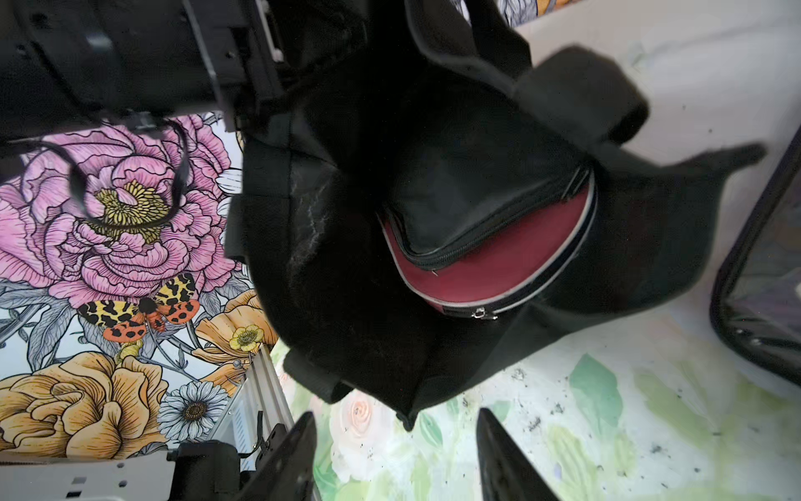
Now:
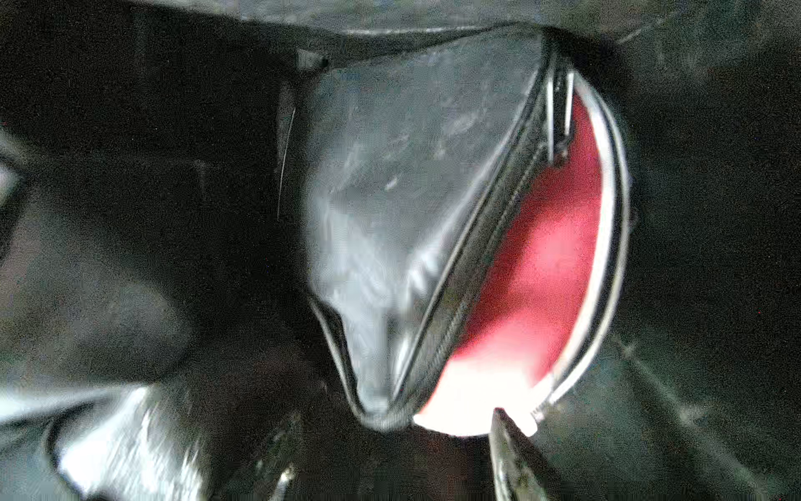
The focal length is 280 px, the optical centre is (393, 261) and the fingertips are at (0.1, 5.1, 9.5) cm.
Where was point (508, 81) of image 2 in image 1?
[564, 158]
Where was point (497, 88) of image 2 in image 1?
[558, 158]
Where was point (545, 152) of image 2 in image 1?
[561, 193]
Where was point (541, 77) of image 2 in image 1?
[577, 165]
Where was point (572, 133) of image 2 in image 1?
[575, 194]
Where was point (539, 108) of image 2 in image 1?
[569, 176]
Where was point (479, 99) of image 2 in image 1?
[549, 157]
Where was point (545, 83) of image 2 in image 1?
[577, 168]
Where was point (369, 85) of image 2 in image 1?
[498, 119]
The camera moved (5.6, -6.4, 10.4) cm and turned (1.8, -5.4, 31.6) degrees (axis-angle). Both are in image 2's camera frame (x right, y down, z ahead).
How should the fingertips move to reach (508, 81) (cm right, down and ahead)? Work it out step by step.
Match in image 1: (564, 158)
Lens distortion: small, but non-square pixels can throw off triangulation
Depth by eye: about 9.7 cm
Right of the camera: about 4.0 cm
Down from the camera: about -5.8 cm
From the fingertips = (right, down, depth) - fingertips = (4.0, -5.8, 9.7) - (0.1, 5.1, 9.5) = (3.9, -10.9, 0.2) cm
Would the fingertips close on that exact spot? no
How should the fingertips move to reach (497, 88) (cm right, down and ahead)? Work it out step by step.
Match in image 1: (558, 158)
Lens distortion: small, but non-square pixels can throw off triangulation
Depth by eye: about 9.9 cm
Right of the camera: about 3.7 cm
Down from the camera: about -5.7 cm
From the fingertips = (right, down, depth) - fingertips = (3.7, -5.7, 9.9) - (0.1, 5.1, 9.5) = (3.6, -10.8, 0.4) cm
Would the fingertips close on that exact spot? no
